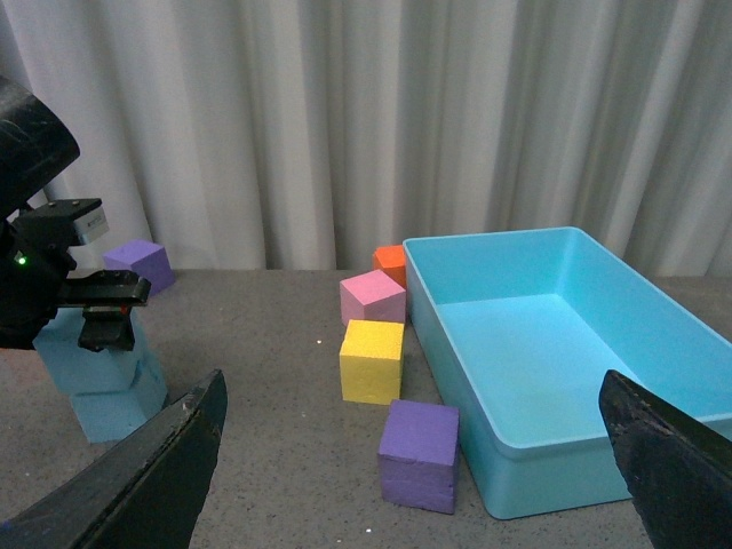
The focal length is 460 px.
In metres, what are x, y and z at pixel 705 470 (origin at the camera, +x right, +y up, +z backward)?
(0.054, -0.031, -0.072)

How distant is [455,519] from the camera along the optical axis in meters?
0.364

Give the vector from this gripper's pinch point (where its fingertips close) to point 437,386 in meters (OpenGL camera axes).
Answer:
(0.068, -0.091, -0.388)

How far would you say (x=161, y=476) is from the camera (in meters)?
0.073

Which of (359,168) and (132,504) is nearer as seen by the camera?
(132,504)

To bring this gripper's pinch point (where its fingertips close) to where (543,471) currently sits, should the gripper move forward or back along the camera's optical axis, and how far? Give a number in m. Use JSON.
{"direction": "forward", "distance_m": 0.224}

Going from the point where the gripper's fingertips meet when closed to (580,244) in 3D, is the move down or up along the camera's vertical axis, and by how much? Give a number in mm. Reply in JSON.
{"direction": "up", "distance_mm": 70}

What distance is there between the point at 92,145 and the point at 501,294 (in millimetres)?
600

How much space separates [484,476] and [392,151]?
0.445m

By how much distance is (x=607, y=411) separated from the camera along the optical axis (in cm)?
9.7

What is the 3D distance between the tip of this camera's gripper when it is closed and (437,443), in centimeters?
27.7

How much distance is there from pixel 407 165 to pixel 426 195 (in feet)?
0.229

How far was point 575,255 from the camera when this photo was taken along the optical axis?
604mm

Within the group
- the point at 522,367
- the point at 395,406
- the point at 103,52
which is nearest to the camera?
the point at 395,406

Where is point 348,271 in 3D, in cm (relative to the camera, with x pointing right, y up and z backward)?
(-2.9, 1.3, -72.4)

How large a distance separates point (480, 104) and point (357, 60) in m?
0.177

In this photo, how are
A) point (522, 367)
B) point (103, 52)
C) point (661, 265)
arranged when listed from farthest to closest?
point (661, 265) → point (103, 52) → point (522, 367)

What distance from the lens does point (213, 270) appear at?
725 millimetres

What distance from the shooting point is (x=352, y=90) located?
635mm

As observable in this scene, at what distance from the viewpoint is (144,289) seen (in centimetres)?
35.2

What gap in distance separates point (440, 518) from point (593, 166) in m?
0.537

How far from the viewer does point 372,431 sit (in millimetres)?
441

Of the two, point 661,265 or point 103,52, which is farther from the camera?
point 661,265

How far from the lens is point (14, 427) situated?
45.0cm

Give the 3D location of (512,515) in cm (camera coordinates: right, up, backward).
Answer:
(11.5, -18.5, -35.6)

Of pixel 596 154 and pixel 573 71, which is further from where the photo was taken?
pixel 596 154

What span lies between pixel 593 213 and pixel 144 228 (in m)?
0.692
